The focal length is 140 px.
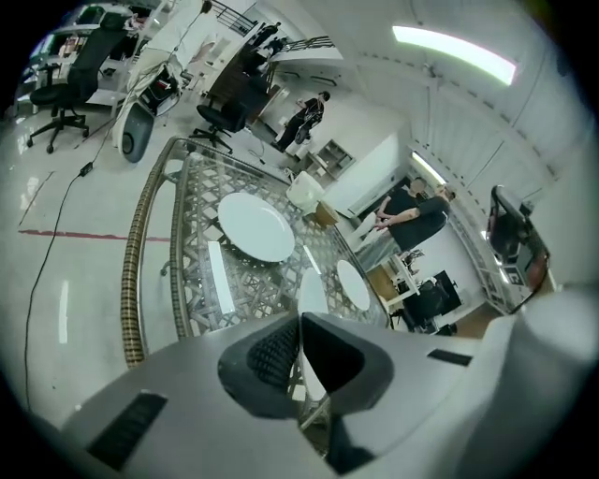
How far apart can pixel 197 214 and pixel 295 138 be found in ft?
10.967

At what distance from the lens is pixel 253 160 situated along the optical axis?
2.283m

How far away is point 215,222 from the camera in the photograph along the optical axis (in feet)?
0.665

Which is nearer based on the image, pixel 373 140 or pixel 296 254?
pixel 296 254

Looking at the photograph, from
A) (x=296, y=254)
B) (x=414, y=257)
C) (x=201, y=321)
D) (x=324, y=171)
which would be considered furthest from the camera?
(x=324, y=171)

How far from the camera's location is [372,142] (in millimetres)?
2455

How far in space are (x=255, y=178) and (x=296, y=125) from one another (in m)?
3.106

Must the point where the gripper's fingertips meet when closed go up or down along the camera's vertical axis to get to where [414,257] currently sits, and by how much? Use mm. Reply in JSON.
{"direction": "down", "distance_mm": 226}

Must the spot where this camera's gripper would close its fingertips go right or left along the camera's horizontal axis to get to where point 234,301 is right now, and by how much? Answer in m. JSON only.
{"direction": "left", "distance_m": 0.084}

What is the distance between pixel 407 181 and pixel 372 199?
58.64 inches

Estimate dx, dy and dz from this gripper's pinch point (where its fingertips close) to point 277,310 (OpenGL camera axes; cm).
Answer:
(-3.6, -4.4, -8.1)

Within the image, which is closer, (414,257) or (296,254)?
(296,254)

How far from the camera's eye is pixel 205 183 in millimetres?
232

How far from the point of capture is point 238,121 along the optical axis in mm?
1312

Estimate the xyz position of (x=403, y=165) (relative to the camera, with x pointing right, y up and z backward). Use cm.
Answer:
(324.1, 236.0, -337.6)

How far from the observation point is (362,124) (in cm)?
255.7

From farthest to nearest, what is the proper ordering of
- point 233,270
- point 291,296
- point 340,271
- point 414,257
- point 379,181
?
point 379,181
point 414,257
point 340,271
point 291,296
point 233,270

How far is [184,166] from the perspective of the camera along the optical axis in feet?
0.702

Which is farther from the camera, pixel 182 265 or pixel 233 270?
pixel 233 270

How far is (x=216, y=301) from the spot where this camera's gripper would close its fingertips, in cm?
10.5

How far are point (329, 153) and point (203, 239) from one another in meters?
3.683

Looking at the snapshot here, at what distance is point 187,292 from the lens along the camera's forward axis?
12.4cm

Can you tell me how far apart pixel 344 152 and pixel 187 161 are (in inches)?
135.02

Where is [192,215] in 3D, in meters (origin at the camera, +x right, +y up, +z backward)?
(-0.154, 0.040, -0.178)

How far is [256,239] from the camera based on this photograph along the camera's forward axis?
0.741 ft

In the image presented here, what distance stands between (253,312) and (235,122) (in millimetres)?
2080

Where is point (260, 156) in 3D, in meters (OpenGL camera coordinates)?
(-0.783, 1.852, -2.719)
